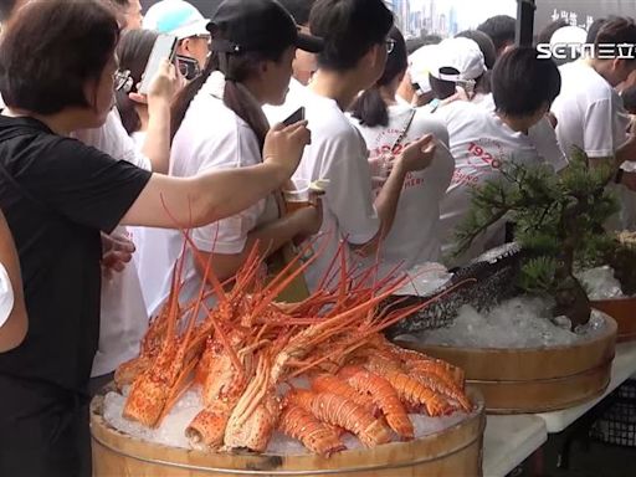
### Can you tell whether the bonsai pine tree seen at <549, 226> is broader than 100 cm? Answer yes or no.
no

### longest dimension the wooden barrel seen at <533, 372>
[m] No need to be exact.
0.65 m

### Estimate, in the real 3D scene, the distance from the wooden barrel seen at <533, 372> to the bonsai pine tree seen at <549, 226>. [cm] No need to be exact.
57 cm

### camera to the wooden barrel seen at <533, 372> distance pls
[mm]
4382 mm

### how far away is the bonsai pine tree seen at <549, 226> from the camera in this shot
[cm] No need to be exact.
473 cm

